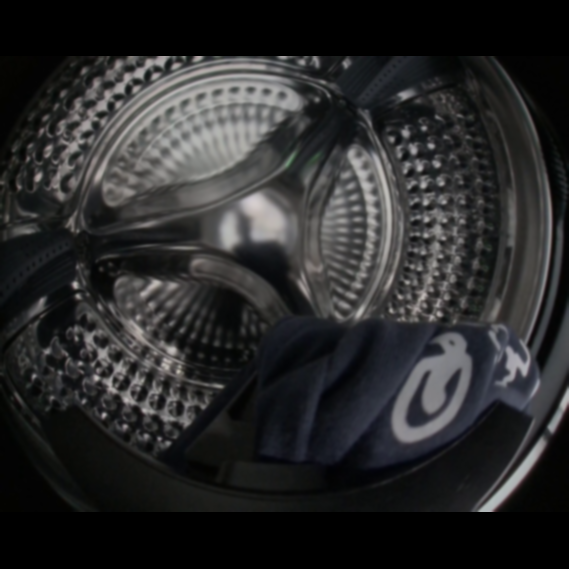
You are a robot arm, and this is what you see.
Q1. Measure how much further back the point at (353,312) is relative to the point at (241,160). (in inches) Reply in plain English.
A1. It's 5.1 in deeper.

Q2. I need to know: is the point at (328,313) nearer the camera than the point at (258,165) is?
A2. No.

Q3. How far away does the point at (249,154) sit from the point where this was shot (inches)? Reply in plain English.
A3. The depth is 5.0 in.

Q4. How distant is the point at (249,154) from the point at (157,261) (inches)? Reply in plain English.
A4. Estimated: 6.0 in.

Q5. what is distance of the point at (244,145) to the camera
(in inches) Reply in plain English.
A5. The depth is 4.8 in.

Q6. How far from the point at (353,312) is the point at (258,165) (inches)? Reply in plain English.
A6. Roughly 10.1 in.

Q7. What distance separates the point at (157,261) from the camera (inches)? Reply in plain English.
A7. Looks like 5.6 in.

